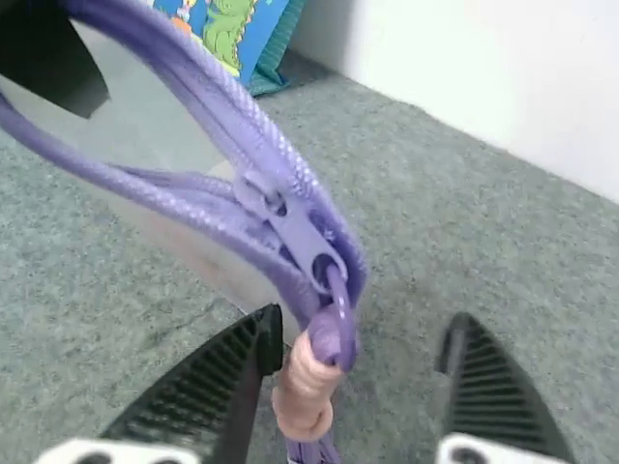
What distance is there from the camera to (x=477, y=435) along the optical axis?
0.269ft

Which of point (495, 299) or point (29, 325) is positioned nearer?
point (29, 325)

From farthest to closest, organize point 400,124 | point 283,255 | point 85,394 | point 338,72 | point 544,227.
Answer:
point 338,72
point 400,124
point 544,227
point 85,394
point 283,255

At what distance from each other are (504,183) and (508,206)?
0.034 meters

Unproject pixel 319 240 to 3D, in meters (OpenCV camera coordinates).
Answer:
(0.000, 0.002, 0.118)

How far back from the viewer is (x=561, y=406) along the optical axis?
0.249m

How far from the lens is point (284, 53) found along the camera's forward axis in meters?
0.555

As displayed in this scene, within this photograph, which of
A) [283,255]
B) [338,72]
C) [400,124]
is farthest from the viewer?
[338,72]

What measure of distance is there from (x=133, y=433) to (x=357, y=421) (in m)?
0.180

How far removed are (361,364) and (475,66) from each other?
31.1 centimetres

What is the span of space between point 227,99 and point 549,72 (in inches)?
14.28

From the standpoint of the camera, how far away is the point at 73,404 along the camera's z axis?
231 mm

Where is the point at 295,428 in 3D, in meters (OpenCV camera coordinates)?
(-0.007, 0.058, 0.129)

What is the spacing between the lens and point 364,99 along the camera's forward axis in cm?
48.9

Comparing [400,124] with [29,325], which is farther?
[400,124]

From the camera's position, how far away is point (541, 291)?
309mm

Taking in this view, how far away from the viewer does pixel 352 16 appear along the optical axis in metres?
0.480

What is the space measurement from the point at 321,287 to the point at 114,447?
0.064m

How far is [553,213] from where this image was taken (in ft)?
1.218

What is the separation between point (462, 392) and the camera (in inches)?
3.68

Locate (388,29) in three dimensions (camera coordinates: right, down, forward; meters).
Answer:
(0.072, -0.213, 0.459)

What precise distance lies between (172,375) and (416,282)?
9.30 inches
